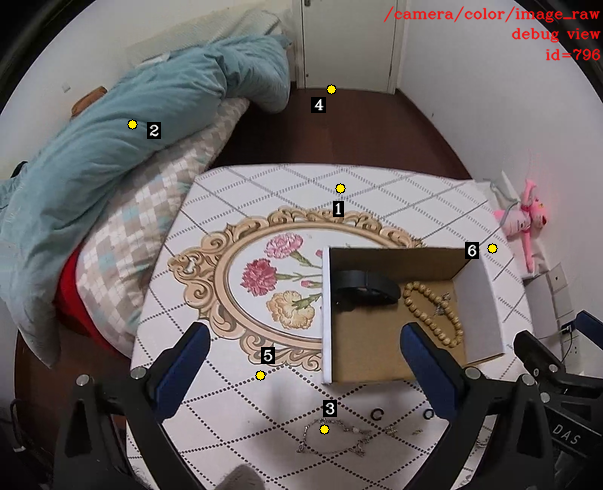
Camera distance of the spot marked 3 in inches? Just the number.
7.1

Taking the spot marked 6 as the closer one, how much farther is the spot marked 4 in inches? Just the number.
55.8

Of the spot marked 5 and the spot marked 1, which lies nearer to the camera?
spot marked 5

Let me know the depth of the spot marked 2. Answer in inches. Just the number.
10.5

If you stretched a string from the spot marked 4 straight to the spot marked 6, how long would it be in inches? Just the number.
81.5

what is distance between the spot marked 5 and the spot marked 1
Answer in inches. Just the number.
11.0

